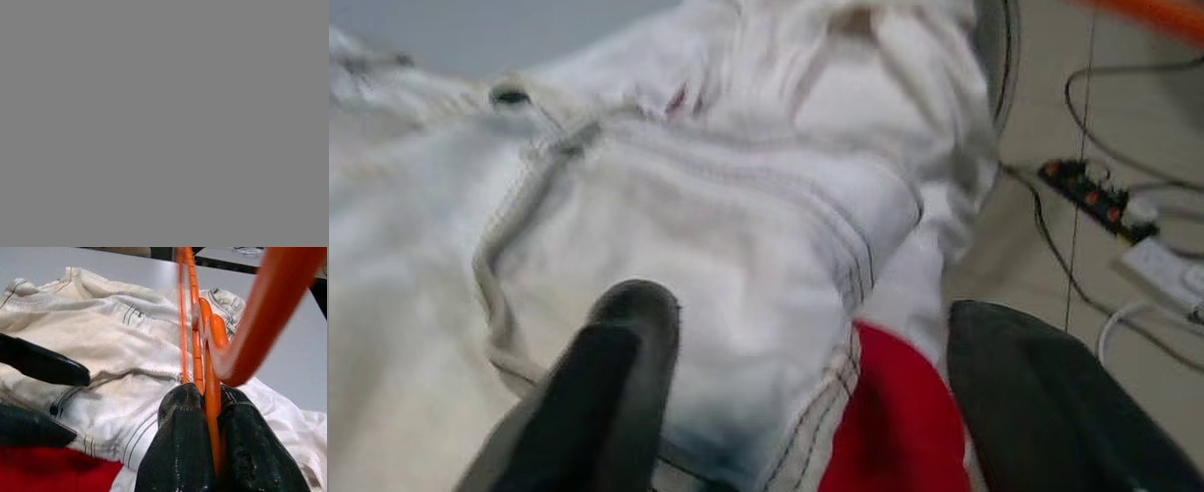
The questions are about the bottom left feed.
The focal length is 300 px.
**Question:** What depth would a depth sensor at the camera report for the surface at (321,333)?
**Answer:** It's about 543mm away.

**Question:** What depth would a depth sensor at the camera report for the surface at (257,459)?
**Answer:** It's about 60mm away.

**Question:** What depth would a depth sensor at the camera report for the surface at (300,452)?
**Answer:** It's about 281mm away.

